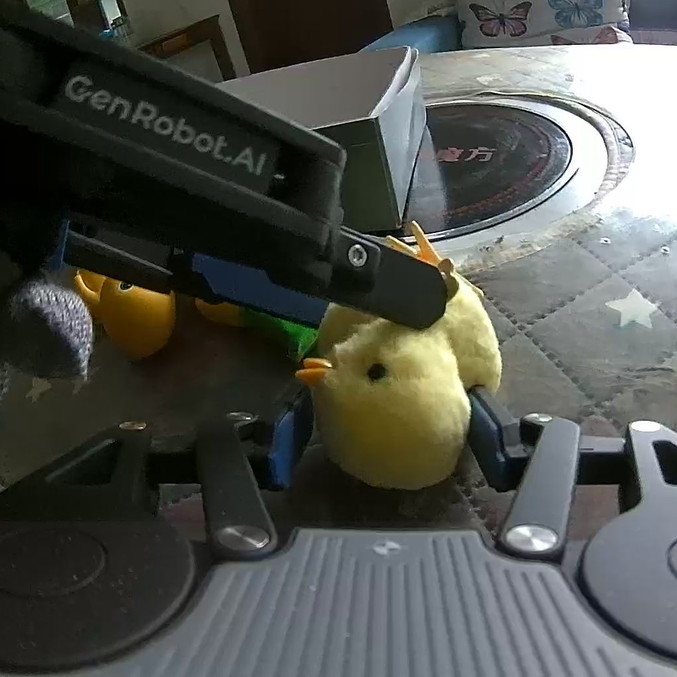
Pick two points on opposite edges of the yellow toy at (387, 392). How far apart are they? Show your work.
True span ≈ 6.4 cm
Edges: (326, 452), (481, 300)
Apparent span = √((481 - 326)² + (452 - 300)²) = 217 px
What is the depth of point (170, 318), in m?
0.234
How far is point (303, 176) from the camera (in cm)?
8.2
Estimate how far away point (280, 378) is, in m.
0.213
